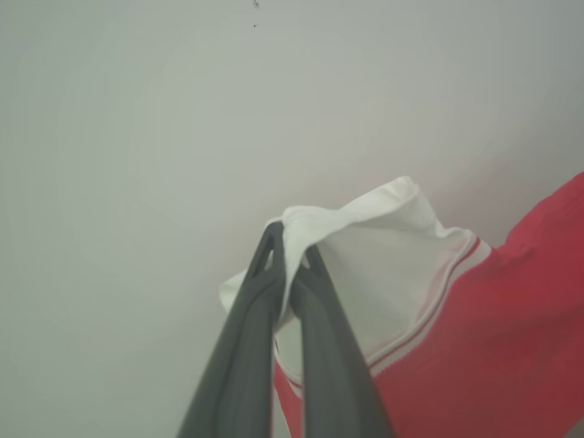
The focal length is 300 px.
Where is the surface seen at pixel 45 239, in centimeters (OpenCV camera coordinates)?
(-23.5, 1.9, 28.3)

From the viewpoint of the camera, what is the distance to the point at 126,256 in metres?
0.29

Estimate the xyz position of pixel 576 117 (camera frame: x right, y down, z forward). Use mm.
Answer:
(342, -121, 331)

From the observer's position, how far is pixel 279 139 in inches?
11.43

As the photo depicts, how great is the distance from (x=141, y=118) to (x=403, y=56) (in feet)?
0.89

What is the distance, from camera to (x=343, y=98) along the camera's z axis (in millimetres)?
298

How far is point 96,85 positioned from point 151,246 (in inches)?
6.16

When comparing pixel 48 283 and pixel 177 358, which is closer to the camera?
pixel 48 283

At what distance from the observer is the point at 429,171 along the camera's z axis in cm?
30.7

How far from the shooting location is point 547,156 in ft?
1.07

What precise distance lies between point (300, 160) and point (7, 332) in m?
0.35

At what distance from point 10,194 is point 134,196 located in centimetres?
11.2

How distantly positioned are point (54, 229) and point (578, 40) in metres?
0.62

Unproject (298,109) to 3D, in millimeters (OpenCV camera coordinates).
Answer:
(7, -111, 296)

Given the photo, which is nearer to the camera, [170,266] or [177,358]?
[170,266]

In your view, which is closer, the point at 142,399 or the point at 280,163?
the point at 280,163

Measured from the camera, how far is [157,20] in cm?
25.8

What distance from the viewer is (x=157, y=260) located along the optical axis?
0.30 metres

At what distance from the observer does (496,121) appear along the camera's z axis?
0.31m

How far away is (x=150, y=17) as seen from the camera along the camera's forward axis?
0.26 meters

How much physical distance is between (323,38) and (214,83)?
0.12 meters
